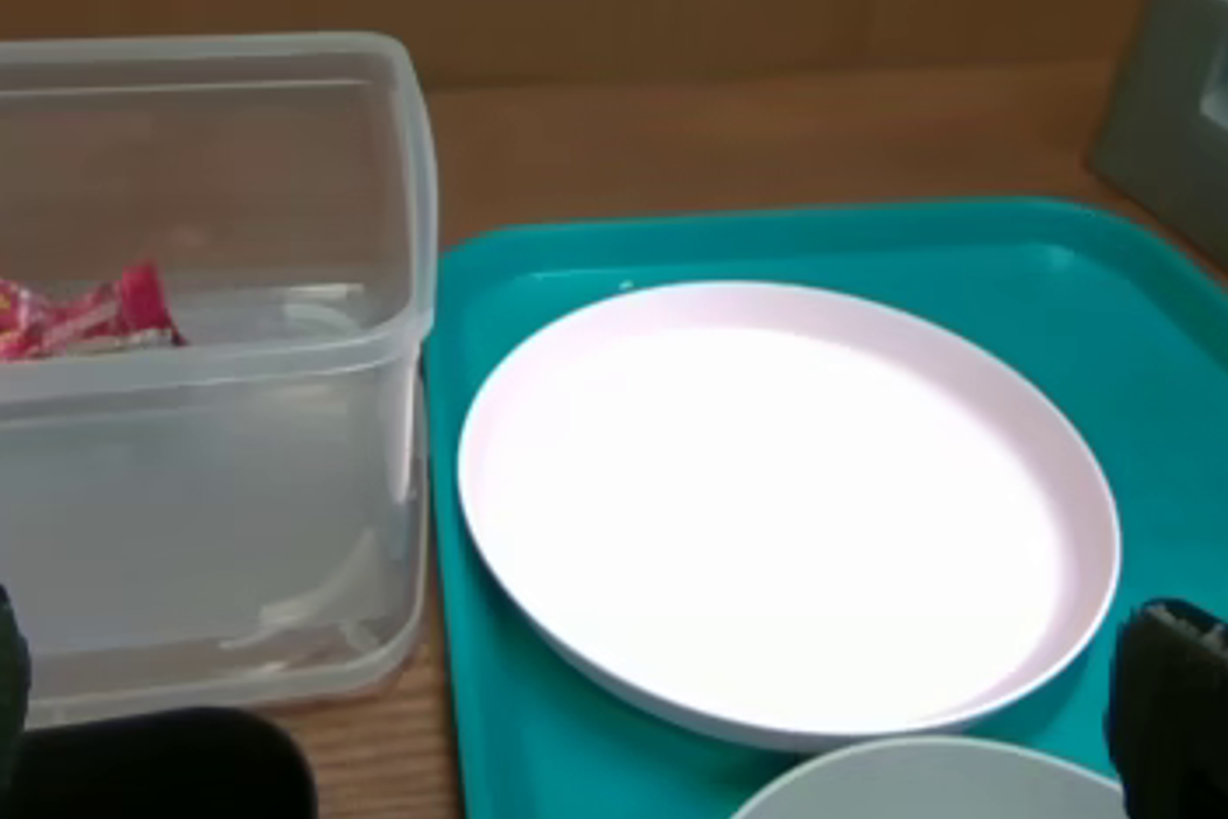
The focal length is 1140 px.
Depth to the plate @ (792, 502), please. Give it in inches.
Looks like 13.4 in.
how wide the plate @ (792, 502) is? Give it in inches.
About 7.1 in.
